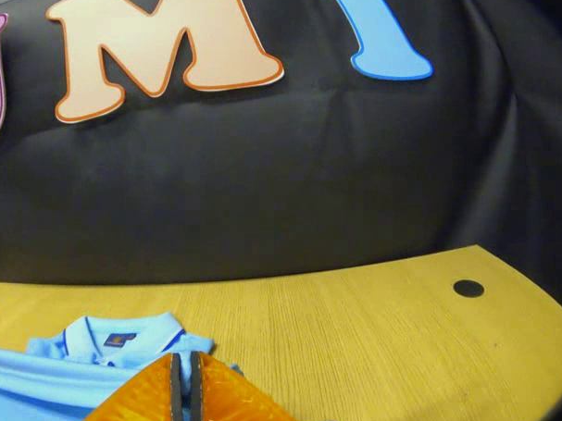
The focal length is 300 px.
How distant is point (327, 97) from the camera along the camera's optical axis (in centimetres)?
43.2

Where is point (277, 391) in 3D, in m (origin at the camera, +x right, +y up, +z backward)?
(0.012, -0.197, -0.242)

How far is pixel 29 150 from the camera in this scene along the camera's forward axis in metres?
0.344

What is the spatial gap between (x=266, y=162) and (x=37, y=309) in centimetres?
47.3

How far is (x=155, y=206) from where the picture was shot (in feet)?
1.386

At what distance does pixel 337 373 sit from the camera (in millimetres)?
265

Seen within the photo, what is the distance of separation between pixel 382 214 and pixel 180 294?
37.4 cm

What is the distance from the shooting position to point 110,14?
32.5 cm

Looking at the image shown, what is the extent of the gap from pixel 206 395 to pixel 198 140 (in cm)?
38.5

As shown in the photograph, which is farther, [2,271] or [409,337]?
[2,271]

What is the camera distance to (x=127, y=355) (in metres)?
0.277

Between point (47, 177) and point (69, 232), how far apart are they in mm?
117

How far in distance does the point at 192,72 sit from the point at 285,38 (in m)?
0.166

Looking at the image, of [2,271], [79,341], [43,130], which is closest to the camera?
[79,341]

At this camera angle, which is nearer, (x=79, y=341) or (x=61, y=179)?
(x=79, y=341)

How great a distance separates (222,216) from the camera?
0.447 meters

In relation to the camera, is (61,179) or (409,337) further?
(61,179)

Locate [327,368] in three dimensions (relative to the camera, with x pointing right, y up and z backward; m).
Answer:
(0.063, -0.185, -0.274)

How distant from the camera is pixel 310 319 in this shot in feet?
1.202

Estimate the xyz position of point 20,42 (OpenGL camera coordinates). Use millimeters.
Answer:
(-408, 363, -283)

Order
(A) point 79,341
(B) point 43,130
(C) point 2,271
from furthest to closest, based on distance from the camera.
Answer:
(C) point 2,271 > (B) point 43,130 > (A) point 79,341

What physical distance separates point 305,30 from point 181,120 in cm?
27.4

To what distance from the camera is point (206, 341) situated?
315 millimetres
